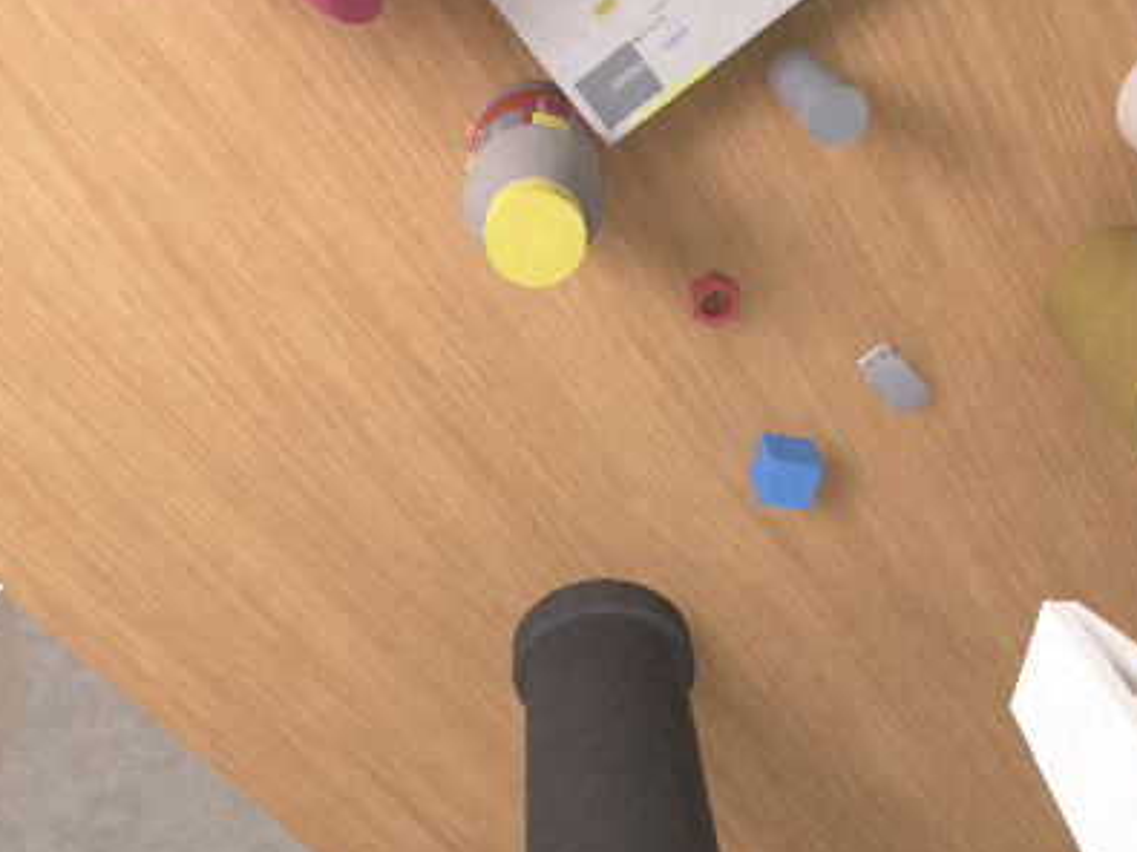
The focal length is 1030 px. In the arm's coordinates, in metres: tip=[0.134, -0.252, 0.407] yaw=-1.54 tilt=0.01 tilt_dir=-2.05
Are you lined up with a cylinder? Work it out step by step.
Cylinder: at (818, 96)
Where the gripper would land: (523, 33)
Error right in the picture ≈ 0.094 m
Error up in the picture ≈ -0.007 m
Picture right, in the arm's axes = (cos(yaw), sin(yaw)) = (cos(-1.54), sin(-1.54)) = (0.031, -1.000)
Picture up, in the arm's axes = (-sin(yaw), cos(yaw)) = (1.000, 0.031)
Move = error right × picture right + error up × picture up = 0.094 × (0.031, -1.000) + (-0.007) × (1.000, 0.031) = (-0.004, -0.094) m
Goal = tip + move = (0.134, -0.252) + (-0.004, -0.094) = (0.130, -0.346) m
Length of the move = √((-0.004)² + (-0.094)²) = 0.094 m
Lined up (within 0.02 m)? 0.094 ≥ 0.02, so no
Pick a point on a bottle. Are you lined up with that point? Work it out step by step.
Bottle: at (533, 182)
Where the gripper would land: (523, 33)
Error right in the picture ≈ 0.003 m
Error up in the picture ≈ -0.025 m
Picture right, in the arm's axes = (cos(yaw), sin(yaw)) = (cos(-1.54), sin(-1.54)) = (0.031, -1.000)
Picture up, in the arm's axes = (-sin(yaw), cos(yaw)) = (1.000, 0.031)
Move = error right × picture right + error up × picture up = 0.003 × (0.031, -1.000) + (-0.025) × (1.000, 0.031) = (-0.025, -0.004) m
Goal = tip + move = (0.134, -0.252) + (-0.025, -0.004) = (0.109, -0.256) m
Length of the move = √((-0.025)² + (-0.004)²) = 0.025 m
Lined up (within 0.02 m)? 0.025 ≥ 0.02, so no
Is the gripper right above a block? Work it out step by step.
Block: at (787, 470)
Where the gripper would land: (523, 33)
Error right in the picture ≈ 0.115 m
Error up in the picture ≈ -0.177 m
Picture right, in the arm's axes = (cos(yaw), sin(yaw)) = (cos(-1.54), sin(-1.54)) = (0.031, -1.000)
Picture up, in the arm's axes = (-sin(yaw), cos(yaw)) = (1.000, 0.031)
Move = error right × picture right + error up × picture up = 0.115 × (0.031, -1.000) + (-0.177) × (1.000, 0.031) = (-0.173, -0.120) m
Goal = tip + move = (0.134, -0.252) + (-0.173, -0.120) = (-0.039, -0.372) m
Length of the move = √((-0.173)² + (-0.120)²) = 0.211 m
Lined up (within 0.02 m)? 0.211 ≥ 0.02, so no
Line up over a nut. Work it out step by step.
Nut: at (718, 312)
Where the gripper would land: (523, 33)
Error right in the picture ≈ 0.082 m
Error up in the picture ≈ -0.110 m
Picture right, in the arm's axes = (cos(yaw), sin(yaw)) = (cos(-1.54), sin(-1.54)) = (0.031, -1.000)
Picture up, in the arm's axes = (-sin(yaw), cos(yaw)) = (1.000, 0.031)
Move = error right × picture right + error up × picture up = 0.082 × (0.031, -1.000) + (-0.110) × (1.000, 0.031) = (-0.107, -0.085) m
Goal = tip + move = (0.134, -0.252) + (-0.107, -0.085) = (0.027, -0.337) m
Length of the move = √((-0.107)² + (-0.085)²) = 0.137 m
Lined up already (within 0.02 m)? 0.137 ≥ 0.02, so no
